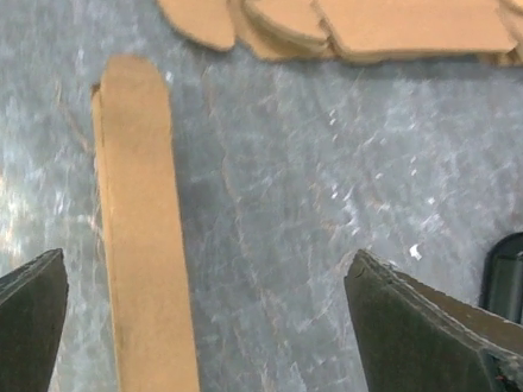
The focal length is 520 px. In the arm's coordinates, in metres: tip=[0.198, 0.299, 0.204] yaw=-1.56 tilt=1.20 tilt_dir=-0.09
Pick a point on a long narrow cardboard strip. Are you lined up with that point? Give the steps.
Long narrow cardboard strip: at (131, 113)
Going straight down, the gripper lands at: (169, 286)
Gap right in the picture: about -0.019 m
Gap up in the picture: about 0.071 m
Picture right, in the arm's axes = (cos(yaw), sin(yaw)) = (cos(-1.56), sin(-1.56)) = (0.011, -1.000)
Picture up, in the arm's axes = (-sin(yaw), cos(yaw)) = (1.000, 0.011)
Move = gap right * picture right + gap up * picture up = -0.019 * (0.011, -1.000) + 0.071 * (1.000, 0.011) = (0.071, 0.020) m
New position = tip + move = (0.198, 0.299) + (0.071, 0.020) = (0.269, 0.319) m
Distance to move = sqrt(0.071^2 + 0.020^2) = 0.074 m
Lined up (within 0.02 m)? 0.074 >= 0.02, so no
